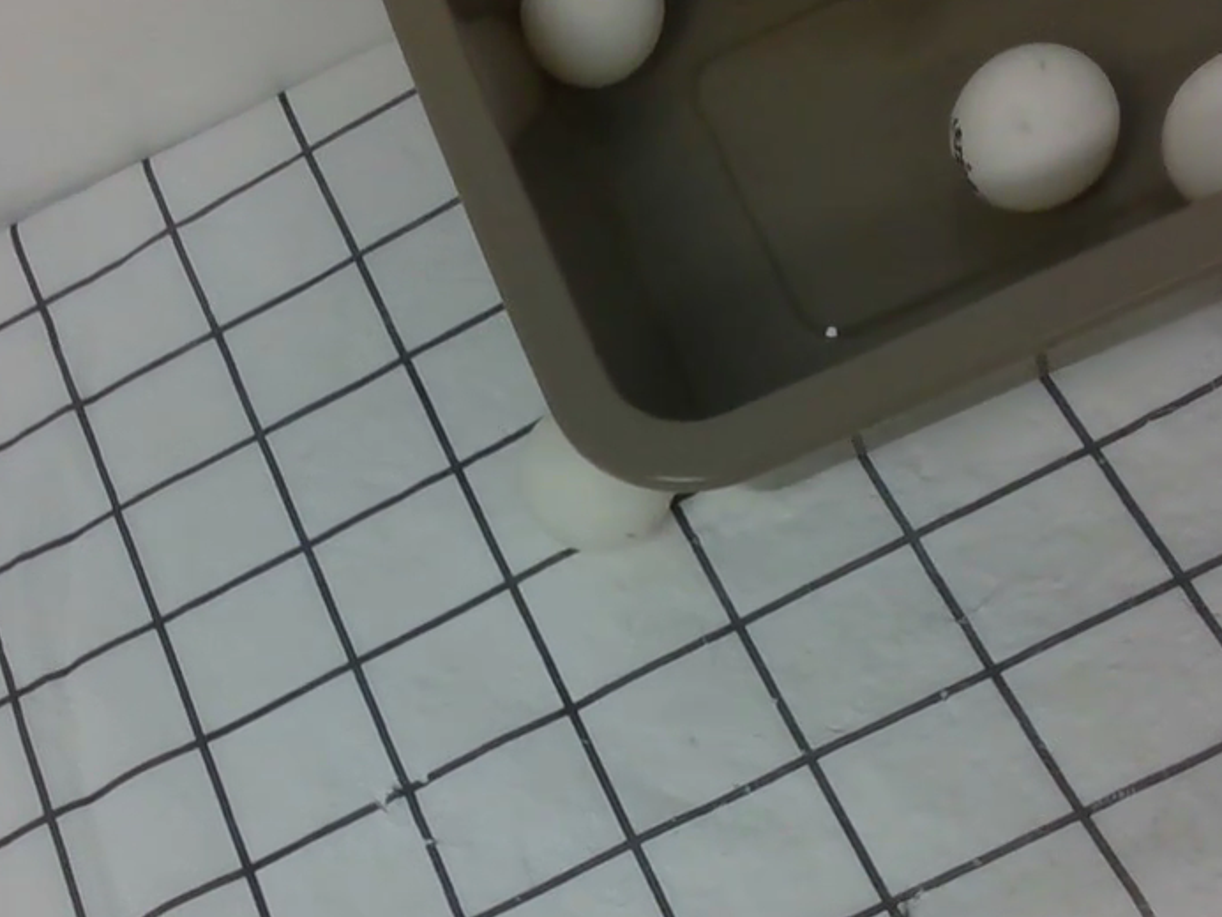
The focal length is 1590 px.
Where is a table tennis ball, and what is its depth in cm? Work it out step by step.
Position in the image: (1035, 108)
Edges: (996, 55), (1077, 197)
Size in pixels = √((1077 - 996)² + (197 - 55)²) = 163 px
Actual size ≈ 4.0 cm
Depth = focal length × actual size / size in pixels = 1590 × 4.0 / 163 = 39.0 cm
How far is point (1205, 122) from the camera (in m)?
0.375
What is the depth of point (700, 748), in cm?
39.4
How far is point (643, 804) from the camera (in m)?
0.394
